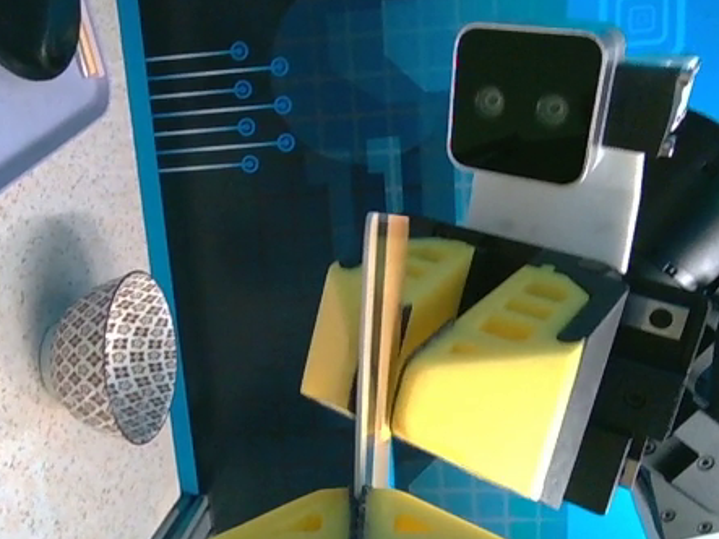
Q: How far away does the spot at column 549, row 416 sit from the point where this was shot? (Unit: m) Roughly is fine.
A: 0.13 metres
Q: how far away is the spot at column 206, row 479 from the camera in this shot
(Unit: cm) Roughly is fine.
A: 71 centimetres
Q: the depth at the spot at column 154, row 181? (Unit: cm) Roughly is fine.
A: 65 centimetres
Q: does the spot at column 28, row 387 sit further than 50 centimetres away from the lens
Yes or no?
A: No
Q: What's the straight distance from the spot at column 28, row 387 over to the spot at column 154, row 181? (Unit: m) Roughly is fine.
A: 0.30 metres
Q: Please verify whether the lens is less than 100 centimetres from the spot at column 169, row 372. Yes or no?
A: Yes
